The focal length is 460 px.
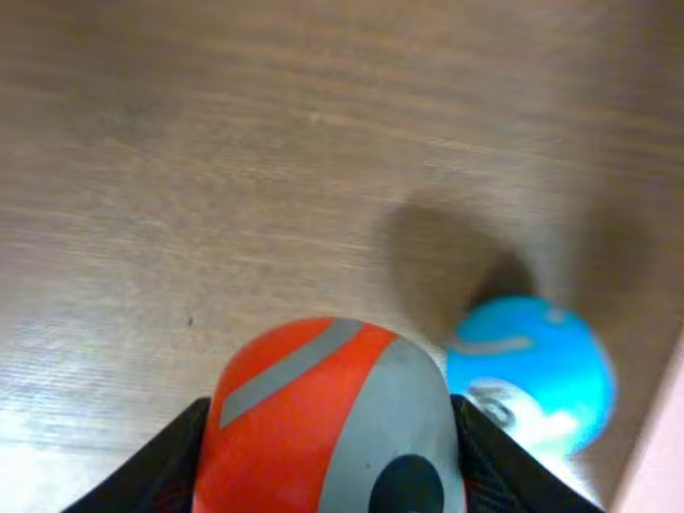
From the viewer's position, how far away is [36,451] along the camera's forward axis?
220 millimetres

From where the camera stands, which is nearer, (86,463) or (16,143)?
(16,143)

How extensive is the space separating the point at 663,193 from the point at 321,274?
149 mm

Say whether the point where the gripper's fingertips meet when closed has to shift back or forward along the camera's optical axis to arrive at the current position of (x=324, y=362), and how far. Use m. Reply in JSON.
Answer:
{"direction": "back", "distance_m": 0.018}

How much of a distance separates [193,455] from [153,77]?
144 mm

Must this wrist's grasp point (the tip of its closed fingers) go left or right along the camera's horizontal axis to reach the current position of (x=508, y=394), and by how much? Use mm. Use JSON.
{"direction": "right", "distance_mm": 59}

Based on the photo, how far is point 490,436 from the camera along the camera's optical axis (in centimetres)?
7.3

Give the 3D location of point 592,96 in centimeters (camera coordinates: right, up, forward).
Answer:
(9.8, 6.3, 18.1)

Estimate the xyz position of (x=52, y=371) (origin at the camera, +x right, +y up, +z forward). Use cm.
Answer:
(-13.2, -5.2, 20.7)

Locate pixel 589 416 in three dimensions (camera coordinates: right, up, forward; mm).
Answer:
(86, -56, 161)

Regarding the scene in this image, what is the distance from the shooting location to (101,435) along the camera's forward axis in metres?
0.22

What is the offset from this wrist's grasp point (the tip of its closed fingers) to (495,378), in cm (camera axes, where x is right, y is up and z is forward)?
(5.5, -0.8, 6.5)

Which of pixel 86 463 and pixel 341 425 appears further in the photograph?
pixel 86 463

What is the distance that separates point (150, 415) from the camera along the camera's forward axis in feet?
0.71

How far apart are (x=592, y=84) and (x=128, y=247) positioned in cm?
19.6

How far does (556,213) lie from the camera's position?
0.20 m

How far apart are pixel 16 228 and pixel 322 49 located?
14.2 centimetres

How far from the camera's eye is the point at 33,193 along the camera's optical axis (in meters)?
0.18

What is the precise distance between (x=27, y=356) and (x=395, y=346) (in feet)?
0.64

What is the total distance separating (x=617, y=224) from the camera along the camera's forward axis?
7.84 inches

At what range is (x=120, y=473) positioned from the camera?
0.06m

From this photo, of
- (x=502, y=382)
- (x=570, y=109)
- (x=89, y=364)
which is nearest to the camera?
(x=502, y=382)

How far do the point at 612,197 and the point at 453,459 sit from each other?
6.34 inches

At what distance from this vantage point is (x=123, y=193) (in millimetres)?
183

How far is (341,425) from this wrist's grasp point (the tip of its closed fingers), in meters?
0.03

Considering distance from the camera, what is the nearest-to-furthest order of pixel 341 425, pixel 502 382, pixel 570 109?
pixel 341 425 < pixel 502 382 < pixel 570 109
